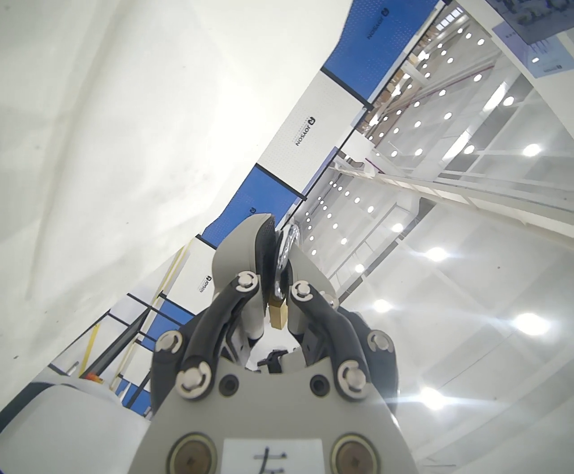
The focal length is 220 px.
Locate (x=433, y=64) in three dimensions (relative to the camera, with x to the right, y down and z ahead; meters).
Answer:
(8.537, -9.528, 10.922)

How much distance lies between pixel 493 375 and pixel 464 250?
386.2 cm

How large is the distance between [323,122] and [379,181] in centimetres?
996.9

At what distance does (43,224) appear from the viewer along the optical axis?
0.10m

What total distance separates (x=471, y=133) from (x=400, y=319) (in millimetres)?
8074

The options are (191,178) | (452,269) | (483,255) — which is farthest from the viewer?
(452,269)

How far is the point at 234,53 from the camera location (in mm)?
159

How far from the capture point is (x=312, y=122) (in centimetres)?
283.4

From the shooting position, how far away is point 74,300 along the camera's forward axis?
0.608ft

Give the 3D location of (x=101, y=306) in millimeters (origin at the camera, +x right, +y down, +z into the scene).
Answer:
(-227, 88, 263)

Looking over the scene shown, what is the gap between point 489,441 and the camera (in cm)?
453.7

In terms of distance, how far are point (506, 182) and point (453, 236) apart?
7.659ft

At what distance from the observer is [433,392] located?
5.88 metres

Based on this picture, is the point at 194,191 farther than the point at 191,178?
Yes

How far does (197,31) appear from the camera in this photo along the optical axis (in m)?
0.11

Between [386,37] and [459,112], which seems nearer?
[386,37]

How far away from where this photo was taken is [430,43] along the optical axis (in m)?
10.83

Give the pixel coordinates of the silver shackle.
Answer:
[285, 250]
